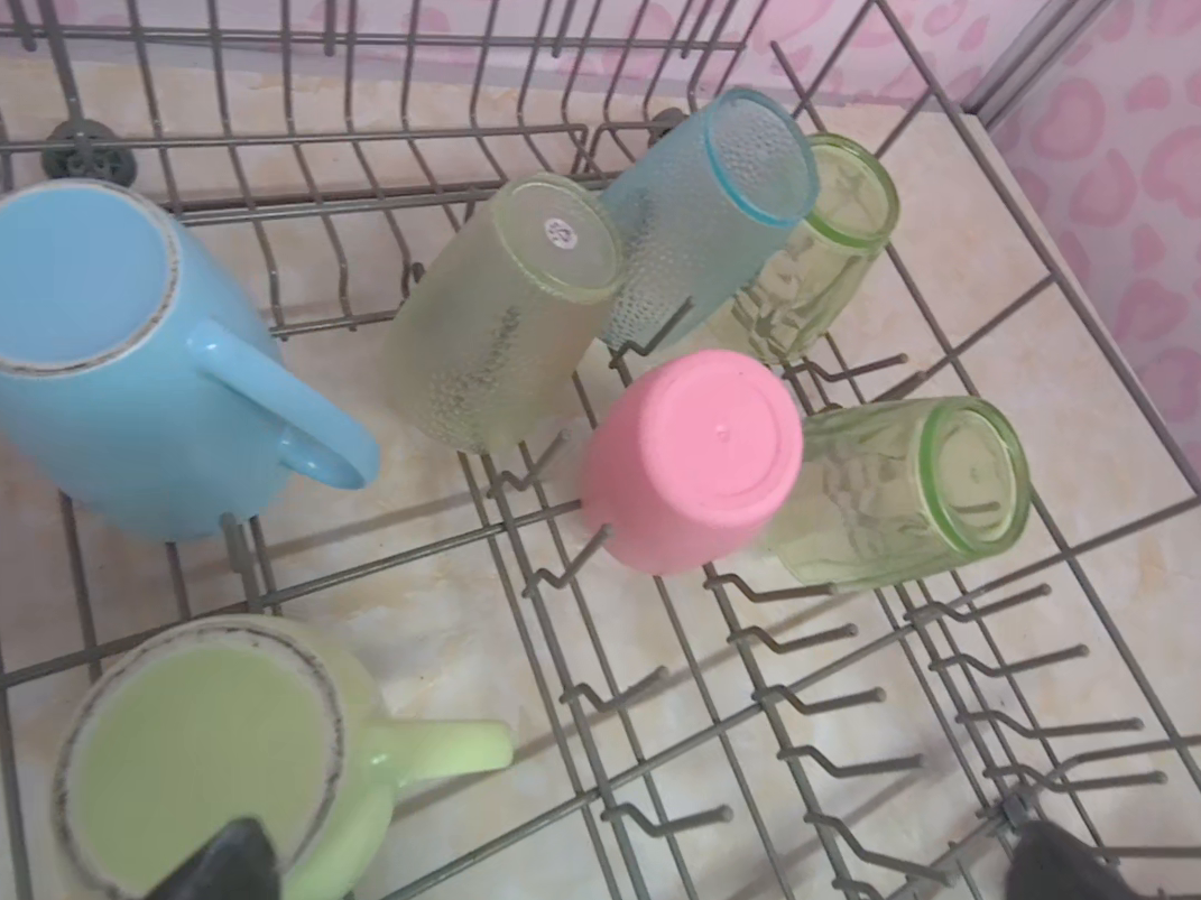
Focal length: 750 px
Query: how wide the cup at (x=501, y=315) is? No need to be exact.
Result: Just about 6 centimetres.
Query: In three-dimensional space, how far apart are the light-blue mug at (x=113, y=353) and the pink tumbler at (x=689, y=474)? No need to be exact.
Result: Estimated: 17 centimetres.
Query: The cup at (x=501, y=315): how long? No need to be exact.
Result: I'd say 11 centimetres.
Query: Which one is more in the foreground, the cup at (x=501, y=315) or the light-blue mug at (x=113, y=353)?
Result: Should be the light-blue mug.
